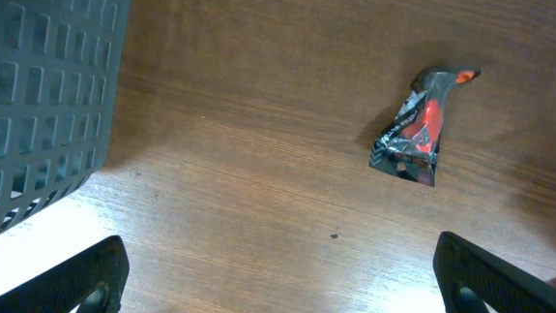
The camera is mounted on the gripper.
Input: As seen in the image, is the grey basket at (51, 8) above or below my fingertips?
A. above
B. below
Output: A
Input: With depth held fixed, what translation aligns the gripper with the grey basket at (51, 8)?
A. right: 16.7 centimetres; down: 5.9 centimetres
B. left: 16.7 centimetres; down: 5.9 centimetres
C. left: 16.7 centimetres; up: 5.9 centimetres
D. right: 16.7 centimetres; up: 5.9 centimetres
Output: C
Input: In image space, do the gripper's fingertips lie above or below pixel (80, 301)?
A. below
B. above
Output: B
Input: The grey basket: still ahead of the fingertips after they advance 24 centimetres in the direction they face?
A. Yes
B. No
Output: B
